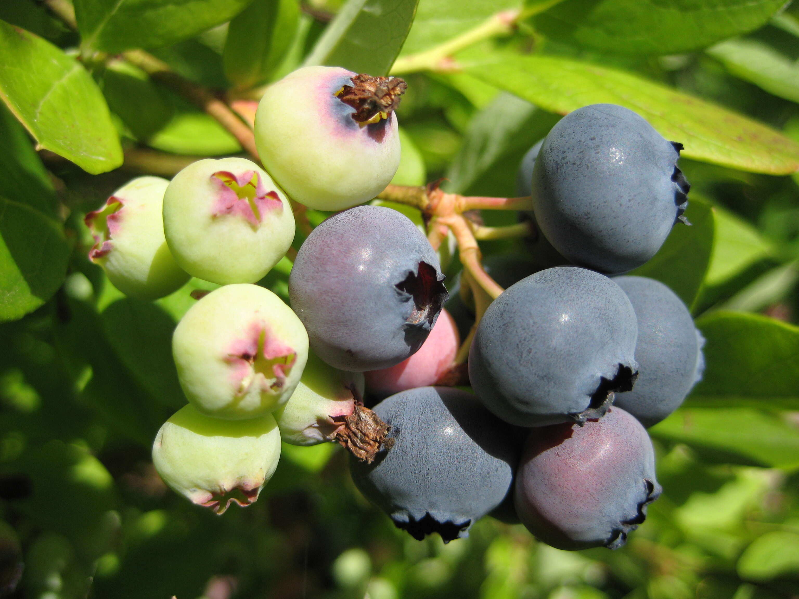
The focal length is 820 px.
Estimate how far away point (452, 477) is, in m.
0.072
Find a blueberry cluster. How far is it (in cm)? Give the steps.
Pixel: (403, 331)
Endpoints: (91, 254), (700, 374)
Size in the image = √((700 − 91)² + (374 − 254)²) = 621 px
Physical size ≈ 5.3 cm
Depth = focal length × physical size / size in the image = 820 × 5.3 / 621 = 7.0 cm
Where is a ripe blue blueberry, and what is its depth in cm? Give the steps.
Pixel: (607, 188)
Endpoints: (594, 104), (618, 273)
Size in the image = √((618 − 594)² + (273 − 104)²) = 171 px
Physical size ≈ 1.5 cm
Depth = focal length × physical size / size in the image = 820 × 1.5 / 171 = 7.2 cm
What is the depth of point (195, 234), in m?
0.065
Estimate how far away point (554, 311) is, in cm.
6.7
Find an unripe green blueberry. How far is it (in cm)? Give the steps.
Pixel: (328, 136)
Endpoints: (264, 95), (391, 178)
Size in the image = √((391 − 264)² + (178 − 95)²) = 152 px
Physical size ≈ 1.3 cm
Depth = focal length × physical size / size in the image = 820 × 1.3 / 152 = 7.0 cm
